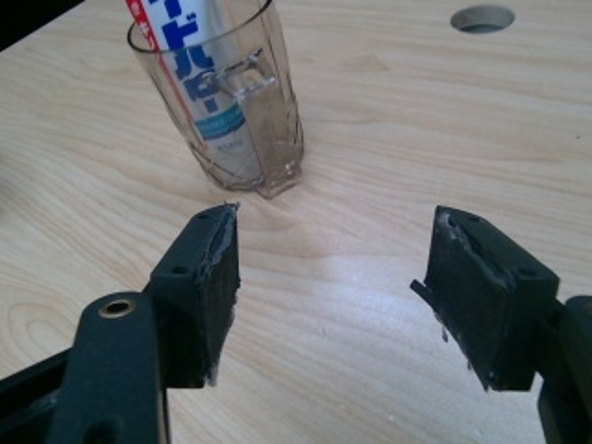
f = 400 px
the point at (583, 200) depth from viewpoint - 203 millimetres
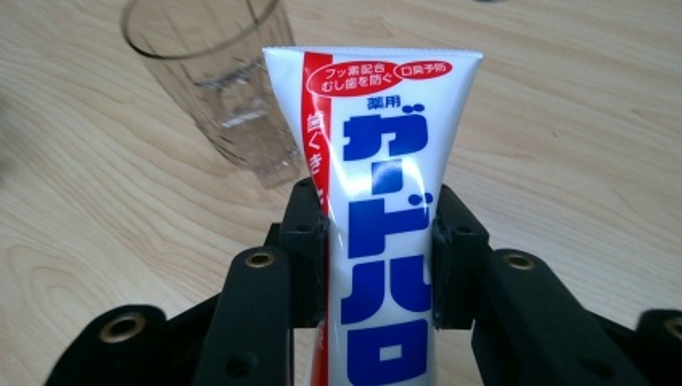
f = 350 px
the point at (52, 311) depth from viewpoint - 213 millimetres
